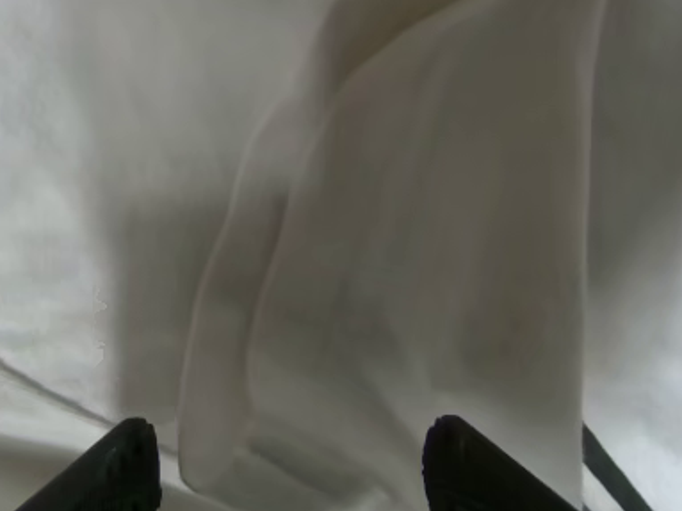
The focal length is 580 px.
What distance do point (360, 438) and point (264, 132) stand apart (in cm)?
6.1

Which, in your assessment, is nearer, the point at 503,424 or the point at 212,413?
the point at 212,413

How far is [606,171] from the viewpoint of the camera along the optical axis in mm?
118

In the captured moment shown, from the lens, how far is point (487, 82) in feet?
0.327

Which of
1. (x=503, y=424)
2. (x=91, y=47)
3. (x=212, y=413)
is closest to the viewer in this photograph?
(x=91, y=47)

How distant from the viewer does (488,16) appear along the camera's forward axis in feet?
0.312

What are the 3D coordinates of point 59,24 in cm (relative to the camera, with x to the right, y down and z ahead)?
(-4.1, -3.4, 8.0)

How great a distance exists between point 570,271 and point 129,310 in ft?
0.274

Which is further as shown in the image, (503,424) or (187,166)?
(503,424)

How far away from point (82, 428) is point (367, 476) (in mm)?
55

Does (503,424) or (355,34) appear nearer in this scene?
(355,34)

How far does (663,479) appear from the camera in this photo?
0.146 metres

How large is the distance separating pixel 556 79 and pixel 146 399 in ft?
0.301

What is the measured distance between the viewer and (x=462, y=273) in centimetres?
11.0

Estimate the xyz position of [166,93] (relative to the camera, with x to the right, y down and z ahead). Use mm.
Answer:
(-27, -25, 88)

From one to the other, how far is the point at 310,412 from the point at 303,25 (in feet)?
0.221

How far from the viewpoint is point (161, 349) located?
10.0 cm

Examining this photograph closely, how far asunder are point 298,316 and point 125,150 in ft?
0.133

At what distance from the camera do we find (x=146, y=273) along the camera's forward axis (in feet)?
0.314

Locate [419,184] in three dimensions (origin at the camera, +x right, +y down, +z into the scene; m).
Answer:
(0.013, -0.012, 0.102)

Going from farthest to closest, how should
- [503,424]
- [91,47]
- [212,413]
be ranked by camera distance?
[503,424]
[212,413]
[91,47]

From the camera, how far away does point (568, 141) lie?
10.8 cm

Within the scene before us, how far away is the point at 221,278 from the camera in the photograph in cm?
9.8
